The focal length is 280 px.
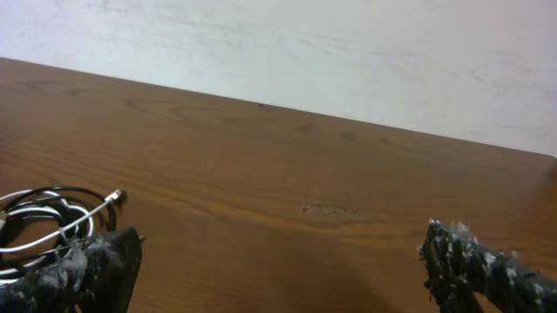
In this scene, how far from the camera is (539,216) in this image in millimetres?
411

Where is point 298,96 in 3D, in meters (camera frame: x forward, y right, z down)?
(0.595, 0.049, -0.125)

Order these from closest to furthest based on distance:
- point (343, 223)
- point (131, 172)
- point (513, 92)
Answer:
1. point (343, 223)
2. point (131, 172)
3. point (513, 92)

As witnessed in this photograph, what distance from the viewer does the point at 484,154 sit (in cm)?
55.7

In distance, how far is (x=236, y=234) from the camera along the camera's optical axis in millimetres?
305

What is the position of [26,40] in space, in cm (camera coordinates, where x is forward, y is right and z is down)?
(60.1, -53.5, -24.7)

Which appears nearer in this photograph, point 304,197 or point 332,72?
point 304,197

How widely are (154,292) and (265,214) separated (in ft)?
0.46

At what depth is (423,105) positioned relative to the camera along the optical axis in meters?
0.58

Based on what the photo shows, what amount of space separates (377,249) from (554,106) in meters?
0.54

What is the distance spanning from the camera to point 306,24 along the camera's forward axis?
525 mm

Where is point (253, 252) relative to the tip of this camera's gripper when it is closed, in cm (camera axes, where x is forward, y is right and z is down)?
(19.4, -2.2, 6.5)

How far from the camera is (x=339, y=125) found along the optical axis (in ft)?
1.89

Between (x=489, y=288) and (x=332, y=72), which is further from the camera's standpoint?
(x=332, y=72)

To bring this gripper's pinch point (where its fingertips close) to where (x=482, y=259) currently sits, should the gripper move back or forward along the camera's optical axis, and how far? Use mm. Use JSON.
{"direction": "back", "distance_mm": 26}

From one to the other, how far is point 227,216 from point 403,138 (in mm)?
406

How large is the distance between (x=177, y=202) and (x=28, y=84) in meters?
0.45

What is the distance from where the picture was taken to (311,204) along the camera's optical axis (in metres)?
0.36

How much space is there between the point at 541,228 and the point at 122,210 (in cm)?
54.5

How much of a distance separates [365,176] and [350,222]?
0.371ft

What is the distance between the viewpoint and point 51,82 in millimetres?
560

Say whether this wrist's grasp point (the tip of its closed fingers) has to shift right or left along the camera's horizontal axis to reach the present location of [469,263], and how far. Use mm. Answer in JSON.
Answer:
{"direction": "right", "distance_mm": 51}

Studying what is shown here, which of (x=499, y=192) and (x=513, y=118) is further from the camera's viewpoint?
(x=513, y=118)

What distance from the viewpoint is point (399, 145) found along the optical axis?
536 mm

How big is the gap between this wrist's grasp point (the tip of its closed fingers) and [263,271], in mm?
194

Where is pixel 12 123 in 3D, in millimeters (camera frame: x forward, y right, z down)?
(421, -396, -47)

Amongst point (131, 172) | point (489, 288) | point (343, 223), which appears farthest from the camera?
point (131, 172)
